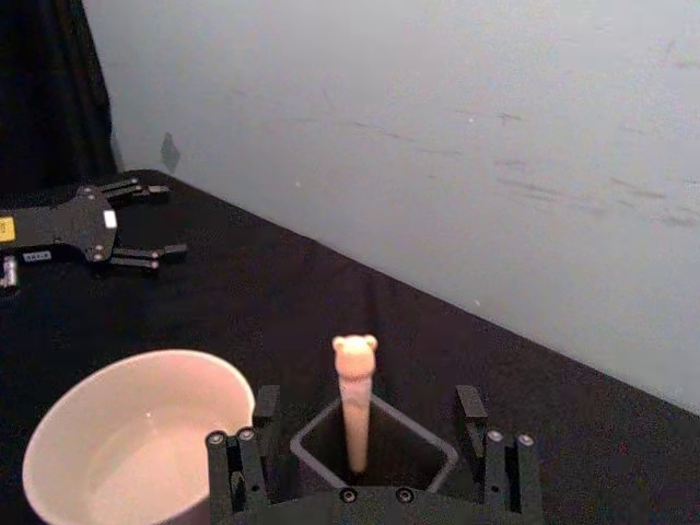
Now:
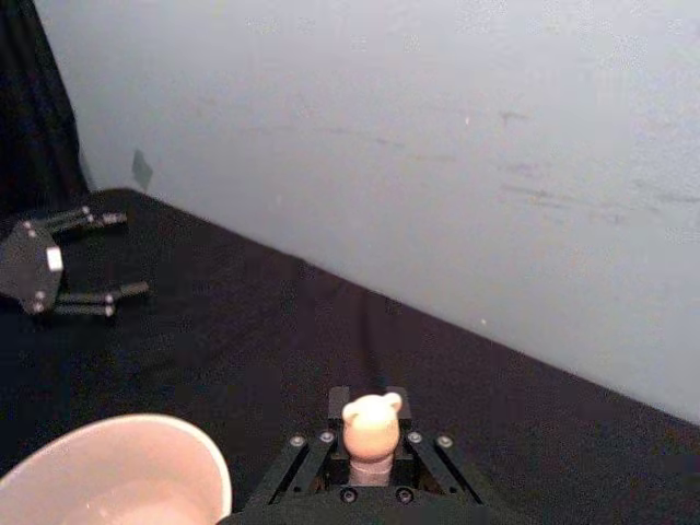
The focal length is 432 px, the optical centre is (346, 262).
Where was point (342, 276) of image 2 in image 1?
[352, 257]
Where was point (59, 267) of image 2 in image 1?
[114, 226]
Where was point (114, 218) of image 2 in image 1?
[158, 189]
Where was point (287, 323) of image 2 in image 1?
[300, 294]
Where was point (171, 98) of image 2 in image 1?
[203, 88]
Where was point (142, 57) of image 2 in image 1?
[179, 49]
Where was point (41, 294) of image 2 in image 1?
[99, 247]
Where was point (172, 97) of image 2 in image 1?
[204, 87]
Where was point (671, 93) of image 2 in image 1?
[643, 103]
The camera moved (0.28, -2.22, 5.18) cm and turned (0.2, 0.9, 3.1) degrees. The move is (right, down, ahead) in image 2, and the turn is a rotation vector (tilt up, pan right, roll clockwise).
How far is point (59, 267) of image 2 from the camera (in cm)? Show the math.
In image 1: (114, 226)
Lens distortion: small
With the camera's turn undone = (114, 226) rotated by (-0.2, -0.9, -3.1) degrees = (104, 240)
Shift in x = 104 - 59 = 45 px
Pixels from centre = 104 - 346 = -242 px
Depth = (focal length * move right - pixels from centre * move ahead) / shift = (432 * 0.28 - (-242) * 5.18) / 45 = (120.96 - (-1253.56)) / 45 = 1374.52 / 45 = 30.5 cm
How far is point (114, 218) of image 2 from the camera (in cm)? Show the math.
In image 1: (158, 189)
Lens distortion: small
With the camera's turn undone = (158, 189) rotated by (-0.2, -0.9, -3.1) degrees = (146, 201)
Shift in x = 146 - 114 = 32 px
Pixels from centre = 146 - 346 = -200 px
Depth = (focal length * move right - pixels from centre * move ahead) / shift = (432 * 0.28 - (-200) * 5.18) / 32 = (120.96 - (-1036)) / 32 = 1156.96 / 32 = 36.2 cm
